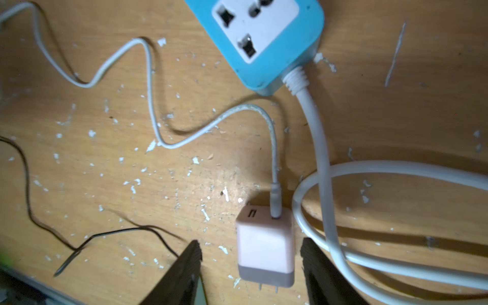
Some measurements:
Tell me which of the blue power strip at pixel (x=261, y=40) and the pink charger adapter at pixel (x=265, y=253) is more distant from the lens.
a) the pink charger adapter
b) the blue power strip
a
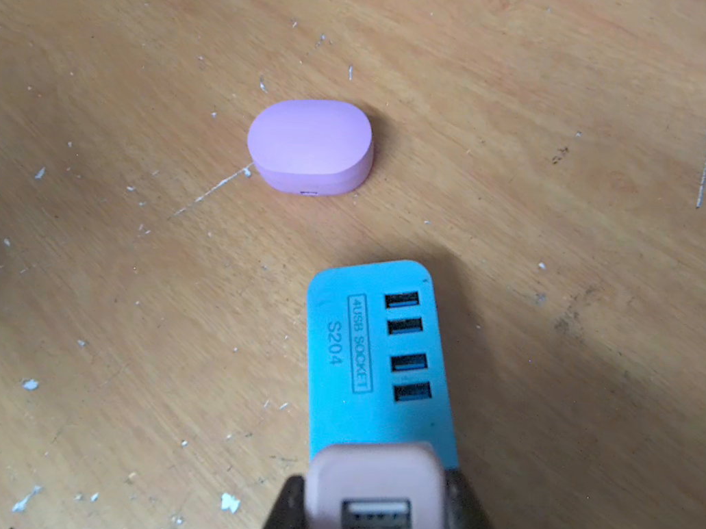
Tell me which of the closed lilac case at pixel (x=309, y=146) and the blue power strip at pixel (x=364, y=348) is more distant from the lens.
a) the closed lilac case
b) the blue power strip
a
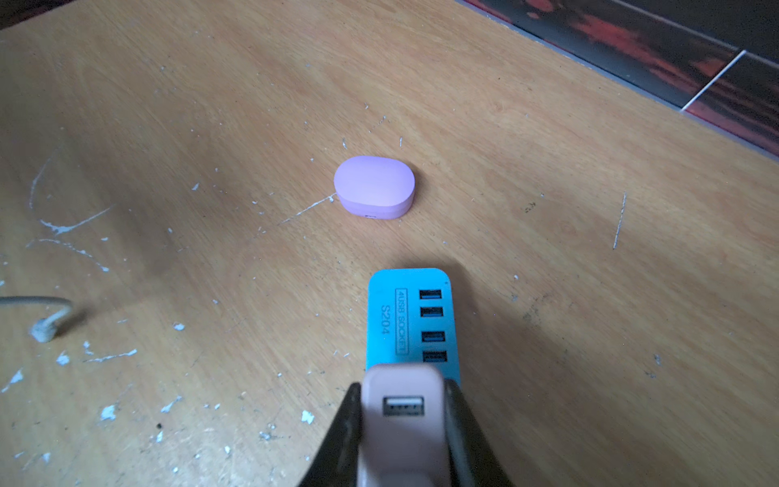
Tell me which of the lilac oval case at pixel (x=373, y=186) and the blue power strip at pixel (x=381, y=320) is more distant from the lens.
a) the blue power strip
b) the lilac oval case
b
